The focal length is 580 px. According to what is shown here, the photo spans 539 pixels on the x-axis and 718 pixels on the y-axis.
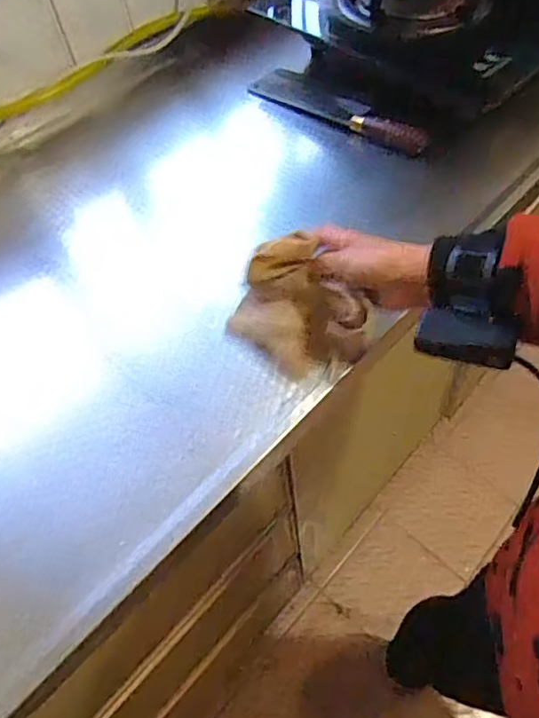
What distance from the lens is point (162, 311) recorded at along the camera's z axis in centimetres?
126.6

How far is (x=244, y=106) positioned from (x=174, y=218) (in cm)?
28.2

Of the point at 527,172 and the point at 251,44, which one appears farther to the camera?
the point at 251,44

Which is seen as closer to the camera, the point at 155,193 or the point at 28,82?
the point at 28,82

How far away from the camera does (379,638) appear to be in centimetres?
109.7

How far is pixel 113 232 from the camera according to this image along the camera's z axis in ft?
3.830

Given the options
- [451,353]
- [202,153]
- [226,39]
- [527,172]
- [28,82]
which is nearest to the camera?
[451,353]

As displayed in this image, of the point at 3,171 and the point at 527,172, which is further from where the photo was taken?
the point at 3,171

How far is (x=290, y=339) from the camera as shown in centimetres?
53.8

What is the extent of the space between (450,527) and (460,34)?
0.906m

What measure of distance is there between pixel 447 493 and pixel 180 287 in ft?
2.322

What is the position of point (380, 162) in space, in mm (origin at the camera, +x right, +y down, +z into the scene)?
(145, -256, 725)

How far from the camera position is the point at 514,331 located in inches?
16.05

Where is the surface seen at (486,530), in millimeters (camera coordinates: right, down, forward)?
(435, 340, 1167)

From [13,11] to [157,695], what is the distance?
0.958 meters

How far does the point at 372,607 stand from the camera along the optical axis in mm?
1125

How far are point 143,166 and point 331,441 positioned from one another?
66.2 cm

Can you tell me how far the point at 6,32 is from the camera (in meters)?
0.708

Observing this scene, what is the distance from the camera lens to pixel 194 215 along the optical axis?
120.2cm

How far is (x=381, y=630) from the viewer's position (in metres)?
1.104

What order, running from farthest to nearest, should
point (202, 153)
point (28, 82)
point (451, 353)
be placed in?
1. point (202, 153)
2. point (28, 82)
3. point (451, 353)

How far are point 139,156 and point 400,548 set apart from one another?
0.915 m

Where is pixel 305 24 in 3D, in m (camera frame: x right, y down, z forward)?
(0.076, -0.718, 1.176)
